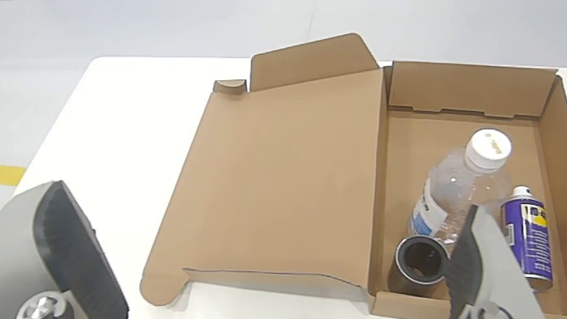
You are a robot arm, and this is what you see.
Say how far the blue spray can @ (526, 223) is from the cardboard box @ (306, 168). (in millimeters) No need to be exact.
Approx. 243 mm.
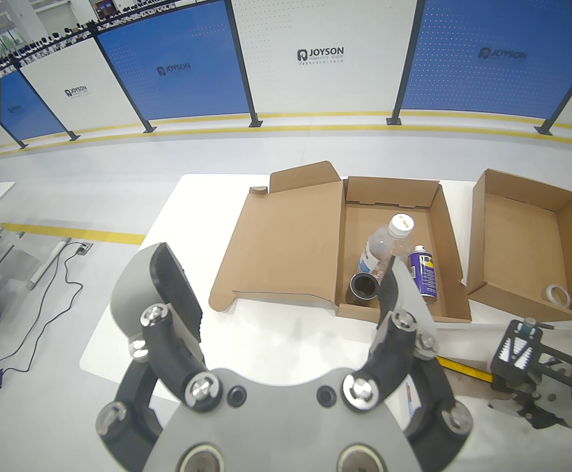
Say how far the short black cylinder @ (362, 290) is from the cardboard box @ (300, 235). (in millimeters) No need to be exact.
Approx. 172 mm.
